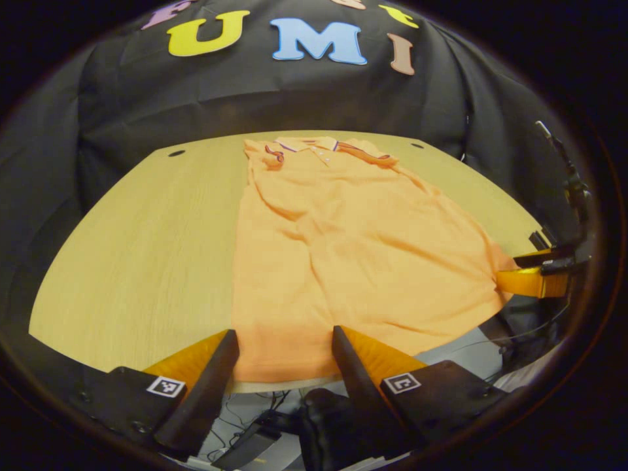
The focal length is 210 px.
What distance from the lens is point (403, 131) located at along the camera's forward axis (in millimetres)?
796

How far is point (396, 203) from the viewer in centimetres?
31.3

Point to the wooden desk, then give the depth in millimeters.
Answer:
(146, 262), 188 millimeters

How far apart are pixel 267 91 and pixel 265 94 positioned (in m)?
0.014

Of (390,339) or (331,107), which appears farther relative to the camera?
(331,107)

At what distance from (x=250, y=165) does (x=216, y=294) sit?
319mm

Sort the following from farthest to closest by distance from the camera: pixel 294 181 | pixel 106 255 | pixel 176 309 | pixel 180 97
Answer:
pixel 180 97
pixel 294 181
pixel 106 255
pixel 176 309

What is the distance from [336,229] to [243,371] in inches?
7.75

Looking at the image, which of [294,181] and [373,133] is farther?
[373,133]

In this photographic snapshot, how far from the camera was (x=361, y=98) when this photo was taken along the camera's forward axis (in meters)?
0.652

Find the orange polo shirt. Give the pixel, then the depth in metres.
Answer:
(349,262), 0.216 metres

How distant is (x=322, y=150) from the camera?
1.608 ft

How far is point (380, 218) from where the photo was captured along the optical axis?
27.8cm

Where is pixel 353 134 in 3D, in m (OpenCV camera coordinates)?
(0.163, -0.431, 0.700)

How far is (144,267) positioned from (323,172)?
1.144 ft

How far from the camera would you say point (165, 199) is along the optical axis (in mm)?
297

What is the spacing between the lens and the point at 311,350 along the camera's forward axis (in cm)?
14.0

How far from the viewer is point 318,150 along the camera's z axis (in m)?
0.494

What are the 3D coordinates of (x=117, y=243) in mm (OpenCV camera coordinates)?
(-283, 11, 204)
